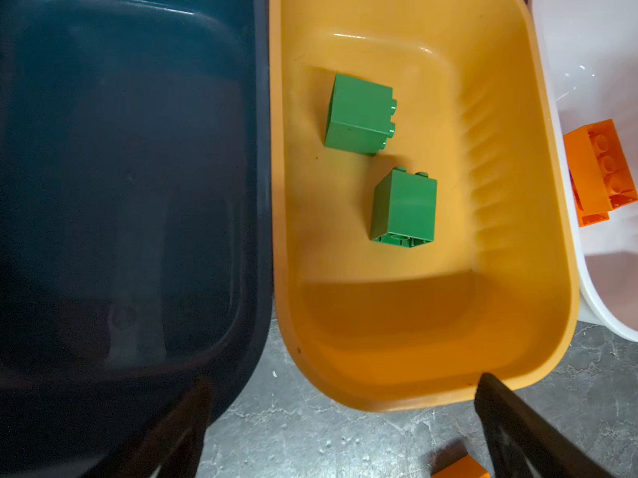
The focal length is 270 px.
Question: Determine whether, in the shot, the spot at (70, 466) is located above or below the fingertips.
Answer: below

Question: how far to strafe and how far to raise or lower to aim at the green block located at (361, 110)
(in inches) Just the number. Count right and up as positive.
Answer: (1, 3)

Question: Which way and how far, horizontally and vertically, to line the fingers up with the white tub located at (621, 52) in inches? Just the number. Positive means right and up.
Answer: (10, 5)

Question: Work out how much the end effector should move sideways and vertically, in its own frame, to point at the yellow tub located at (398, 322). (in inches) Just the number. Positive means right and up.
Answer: (2, -2)

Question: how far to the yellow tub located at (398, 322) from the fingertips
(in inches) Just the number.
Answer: 4

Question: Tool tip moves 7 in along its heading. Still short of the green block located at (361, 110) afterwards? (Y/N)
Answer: N

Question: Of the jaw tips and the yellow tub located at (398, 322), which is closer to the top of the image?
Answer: the yellow tub located at (398, 322)

